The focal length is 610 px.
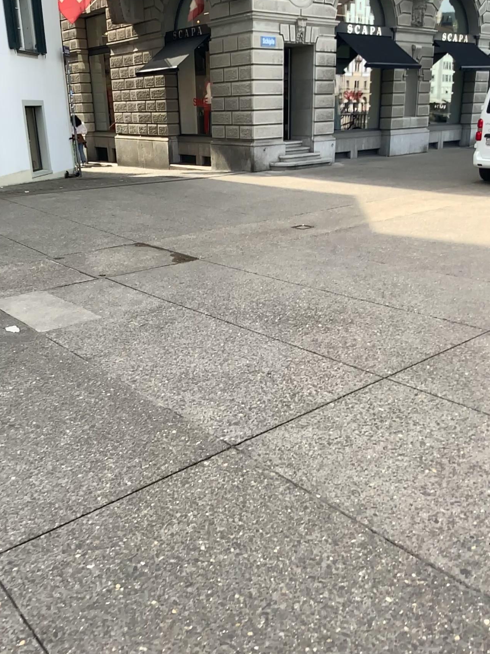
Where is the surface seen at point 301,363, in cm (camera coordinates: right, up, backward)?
(33, -22, -360)

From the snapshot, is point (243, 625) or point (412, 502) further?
point (412, 502)

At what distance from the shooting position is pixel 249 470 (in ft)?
8.44

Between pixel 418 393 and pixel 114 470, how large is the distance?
1.59m

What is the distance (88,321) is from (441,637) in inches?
134

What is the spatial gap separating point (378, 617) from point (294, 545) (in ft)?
1.29

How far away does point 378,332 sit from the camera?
4.03 meters

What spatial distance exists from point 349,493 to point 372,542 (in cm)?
29

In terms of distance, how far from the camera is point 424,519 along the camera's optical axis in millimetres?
2218

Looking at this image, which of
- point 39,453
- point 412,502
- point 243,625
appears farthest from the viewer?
point 39,453

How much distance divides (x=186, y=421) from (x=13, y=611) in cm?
127

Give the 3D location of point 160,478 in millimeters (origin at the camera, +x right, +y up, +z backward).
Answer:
(-353, -633, -2536)

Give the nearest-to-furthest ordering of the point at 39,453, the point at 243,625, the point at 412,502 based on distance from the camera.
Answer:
the point at 243,625 → the point at 412,502 → the point at 39,453

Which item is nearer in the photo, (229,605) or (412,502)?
(229,605)

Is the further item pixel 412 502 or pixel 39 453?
pixel 39 453

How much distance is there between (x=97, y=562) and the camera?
2069 millimetres

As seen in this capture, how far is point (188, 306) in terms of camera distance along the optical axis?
15.6ft

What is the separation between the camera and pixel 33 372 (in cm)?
364

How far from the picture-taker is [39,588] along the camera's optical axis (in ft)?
6.44

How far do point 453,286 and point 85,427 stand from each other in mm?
3215

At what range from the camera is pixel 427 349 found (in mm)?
3718

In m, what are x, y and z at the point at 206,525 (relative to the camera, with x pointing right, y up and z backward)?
(-0.14, -0.73, -2.25)

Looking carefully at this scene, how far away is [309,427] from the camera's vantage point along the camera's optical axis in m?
2.90
